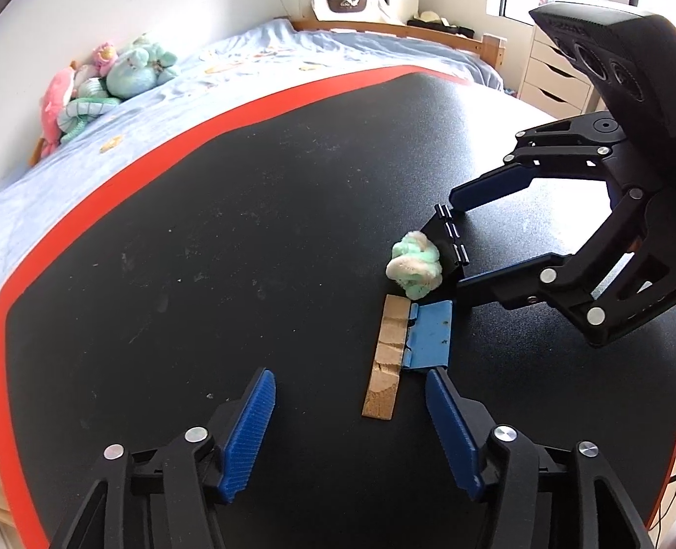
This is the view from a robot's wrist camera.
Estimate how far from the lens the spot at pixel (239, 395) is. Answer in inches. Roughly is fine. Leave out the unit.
5
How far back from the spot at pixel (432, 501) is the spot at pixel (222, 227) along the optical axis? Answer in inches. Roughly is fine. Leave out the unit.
4
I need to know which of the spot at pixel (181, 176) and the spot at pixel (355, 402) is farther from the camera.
spot at pixel (181, 176)
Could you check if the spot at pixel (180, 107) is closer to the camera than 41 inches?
yes
